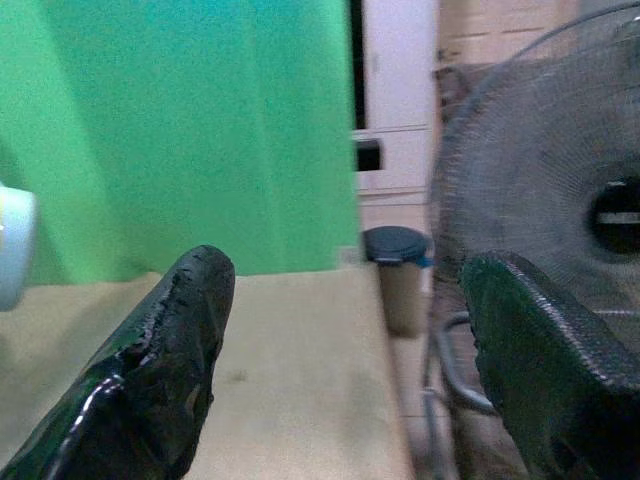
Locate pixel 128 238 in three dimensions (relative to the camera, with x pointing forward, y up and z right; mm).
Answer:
(419, -1, -198)

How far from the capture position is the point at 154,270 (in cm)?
43.3

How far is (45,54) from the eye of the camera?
347mm

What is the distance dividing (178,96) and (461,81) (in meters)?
0.542

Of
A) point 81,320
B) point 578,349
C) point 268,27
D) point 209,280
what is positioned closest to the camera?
point 578,349

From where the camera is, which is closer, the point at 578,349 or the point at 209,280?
the point at 578,349

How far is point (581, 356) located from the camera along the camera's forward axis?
0.200 ft

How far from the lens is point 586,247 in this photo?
1.575ft

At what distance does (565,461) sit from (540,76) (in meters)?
0.473

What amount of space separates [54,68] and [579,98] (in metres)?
0.518

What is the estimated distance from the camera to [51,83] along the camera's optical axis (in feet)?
1.173

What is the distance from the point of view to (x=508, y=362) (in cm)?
7.9

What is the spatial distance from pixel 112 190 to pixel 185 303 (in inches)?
14.68

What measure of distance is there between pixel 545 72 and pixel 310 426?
426 millimetres

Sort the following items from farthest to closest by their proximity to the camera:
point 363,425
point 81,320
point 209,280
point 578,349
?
point 81,320
point 363,425
point 209,280
point 578,349

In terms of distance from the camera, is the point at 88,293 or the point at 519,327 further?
the point at 88,293

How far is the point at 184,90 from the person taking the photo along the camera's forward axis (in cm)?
34.9

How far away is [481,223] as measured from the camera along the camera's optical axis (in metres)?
0.519

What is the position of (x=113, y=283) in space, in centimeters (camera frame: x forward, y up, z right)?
(44.5, -5.1, -22.7)

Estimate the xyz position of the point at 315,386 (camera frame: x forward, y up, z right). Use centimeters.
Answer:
(30.4, -11.2, -0.3)

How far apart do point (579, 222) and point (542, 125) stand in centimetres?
12.3

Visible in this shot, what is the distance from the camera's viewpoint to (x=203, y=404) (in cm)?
7.6

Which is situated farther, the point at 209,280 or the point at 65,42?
the point at 65,42
